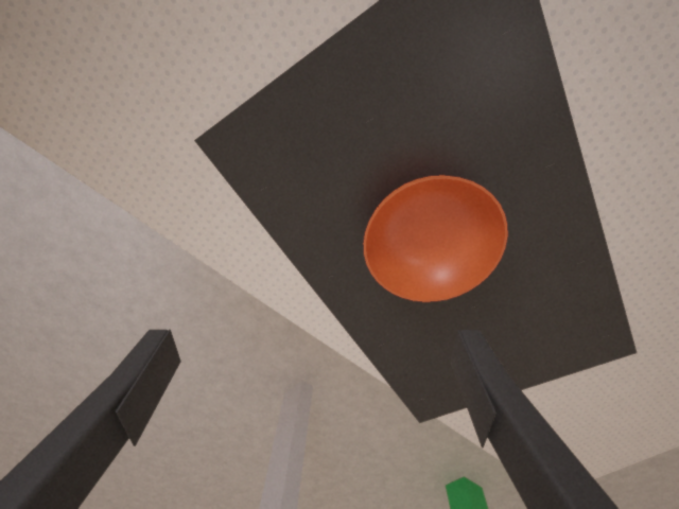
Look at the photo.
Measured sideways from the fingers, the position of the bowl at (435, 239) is 14.7 cm to the right.
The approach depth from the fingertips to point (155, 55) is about 35.3 cm.
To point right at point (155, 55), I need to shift 20.5 cm to the left and 10.6 cm up.
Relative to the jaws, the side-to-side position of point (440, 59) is 12.2 cm to the right.
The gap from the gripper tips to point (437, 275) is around 38.7 cm.
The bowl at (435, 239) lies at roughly 48.1 cm from the camera.
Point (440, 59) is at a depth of 37.5 cm.
